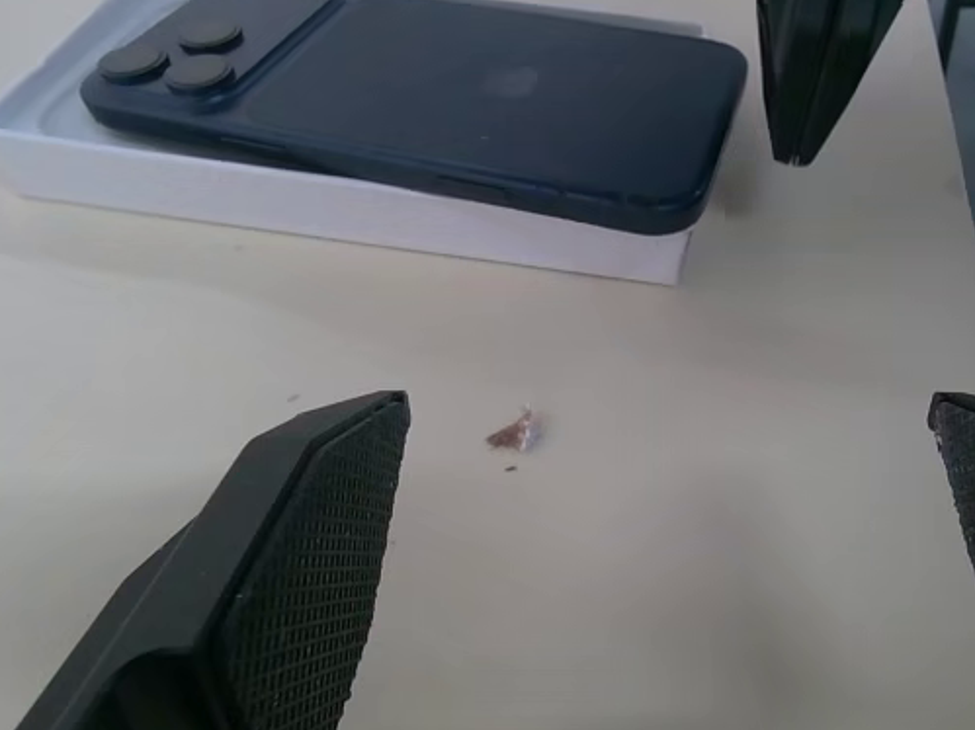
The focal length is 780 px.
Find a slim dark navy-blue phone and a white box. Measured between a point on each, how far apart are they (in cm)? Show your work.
Slim dark navy-blue phone: pixel (301, 59), depth ≈ 19.7 cm
White box: pixel (55, 153), depth ≈ 18.5 cm
Difference across the image ≈ 6.2 cm
Depth difference = 19.7 − 18.5 = 1.2 cm
Total distance = √(difference across the image² + depth difference²) = √(6.2² + 1.2²) = 6.3 cm
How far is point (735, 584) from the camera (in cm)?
13.8
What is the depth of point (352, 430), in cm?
8.2
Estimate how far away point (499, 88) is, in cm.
19.2
